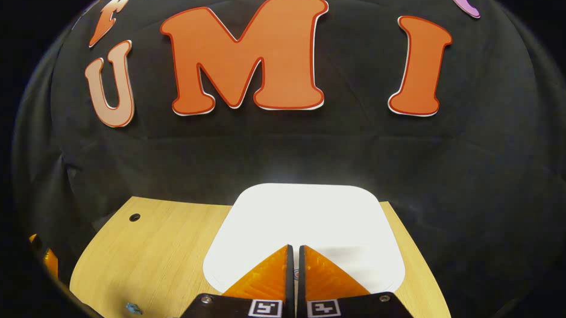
Depth to the point at (216,56), please. I need it in centimeters.
Answer: 32.1 cm
Has the point at (190,86) got more than 60 cm of space between it and the camera?
Answer: no
Order the point at (400,120) and the point at (388,208) by distance to the camera: which is closest?
Answer: the point at (400,120)
Work out how far the point at (447,207) is from the camera's viewpoint. I need it in centimeters.
Answer: 48.8 cm
